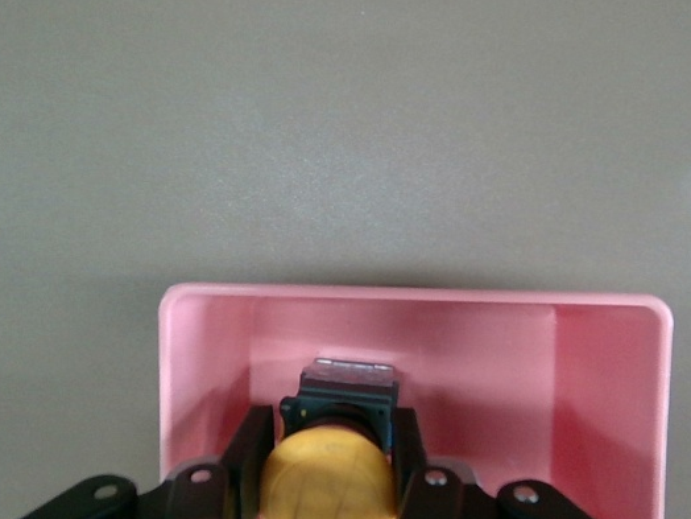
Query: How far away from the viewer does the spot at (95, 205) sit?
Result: Depth: 219mm.
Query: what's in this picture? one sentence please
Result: a black gripper has a rounded yellow part with a dark blocky piece attached between its fingers, over a pink plastic bin on a plain grey surface.
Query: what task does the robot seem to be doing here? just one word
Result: grasping
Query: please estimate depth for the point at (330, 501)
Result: It's about 133mm away.
